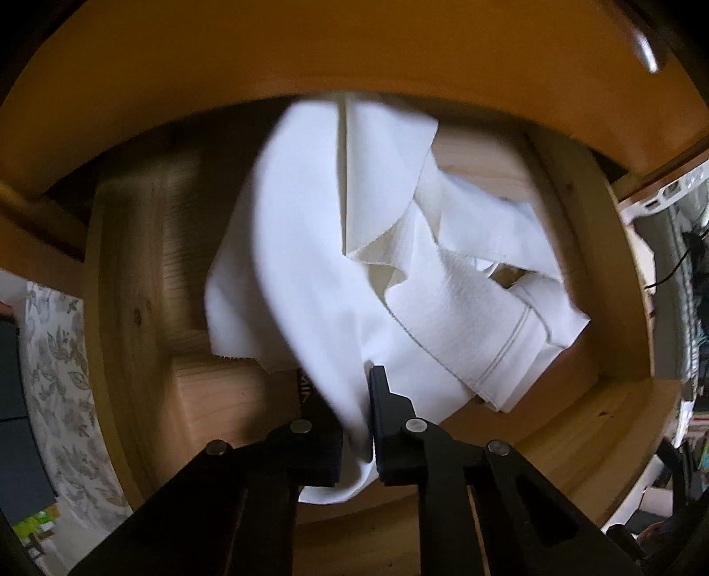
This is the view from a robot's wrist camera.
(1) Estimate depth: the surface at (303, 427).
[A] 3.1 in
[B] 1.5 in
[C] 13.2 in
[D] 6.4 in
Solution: A
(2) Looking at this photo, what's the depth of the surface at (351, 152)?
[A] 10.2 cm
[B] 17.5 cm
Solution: A
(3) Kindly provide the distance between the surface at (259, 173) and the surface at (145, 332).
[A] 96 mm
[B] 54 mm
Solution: A
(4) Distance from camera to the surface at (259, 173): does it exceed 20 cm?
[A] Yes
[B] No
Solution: B
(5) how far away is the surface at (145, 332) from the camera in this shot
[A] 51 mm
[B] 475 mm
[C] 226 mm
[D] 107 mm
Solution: D
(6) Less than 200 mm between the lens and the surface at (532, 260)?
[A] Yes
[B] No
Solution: A
